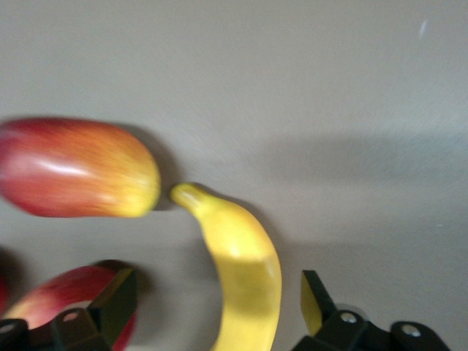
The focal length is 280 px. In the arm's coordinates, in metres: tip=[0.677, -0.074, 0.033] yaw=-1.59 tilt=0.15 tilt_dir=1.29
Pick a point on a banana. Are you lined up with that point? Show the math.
Banana: at (245, 270)
Where the gripper would land: (220, 281)
Error right in the picture ≈ 0.016 m
Error up in the picture ≈ 0.008 m
Picture right, in the arm's axes = (cos(yaw), sin(yaw)) = (cos(-1.59), sin(-1.59)) = (-0.019, -1.000)
Picture up, in the arm's axes = (-sin(yaw), cos(yaw)) = (1.000, -0.019)
Move = error right · picture right + error up · picture up = 0.016 · (-0.019, -1.000) + 0.008 · (1.000, -0.019) = (0.008, -0.016) m
New position = tip + move = (0.677, -0.074) + (0.008, -0.016) = (0.685, -0.090) m
Distance to move = √(0.008² + (-0.016)²) = 0.018 m
Lined up (within 0.02 m)? 0.018 < 0.02, so yes
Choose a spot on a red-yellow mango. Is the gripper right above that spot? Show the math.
Red-yellow mango: at (77, 168)
Where the gripper would land: (220, 281)
Error right in the picture ≈ -0.075 m
Error up in the picture ≈ 0.070 m
Picture right, in the arm's axes = (cos(yaw), sin(yaw)) = (cos(-1.59), sin(-1.59)) = (-0.019, -1.000)
Picture up, in the arm's axes = (-sin(yaw), cos(yaw)) = (1.000, -0.019)
Move = error right · picture right + error up · picture up = -0.075 · (-0.019, -1.000) + 0.070 · (1.000, -0.019) = (0.071, 0.074) m
New position = tip + move = (0.677, -0.074) + (0.071, 0.074) = (0.748, 0.000) m
Distance to move = √(0.071² + 0.074²) = 0.103 m
Lined up (within 0.02 m)? 0.103 ≥ 0.02, so no
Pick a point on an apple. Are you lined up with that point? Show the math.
Apple: at (62, 303)
Where the gripper would land: (220, 281)
Error right in the picture ≈ -0.089 m
Error up in the picture ≈ -0.009 m
Picture right, in the arm's axes = (cos(yaw), sin(yaw)) = (cos(-1.59), sin(-1.59)) = (-0.019, -1.000)
Picture up, in the arm's axes = (-sin(yaw), cos(yaw)) = (1.000, -0.019)
Move = error right · picture right + error up · picture up = -0.089 · (-0.019, -1.000) + (-0.009) · (1.000, -0.019) = (-0.007, 0.089) m
New position = tip + move = (0.677, -0.074) + (-0.007, 0.089) = (0.670, 0.015) m
Distance to move = √((-0.007)² + 0.089²) = 0.089 m
Lined up (within 0.02 m)? 0.089 ≥ 0.02, so no
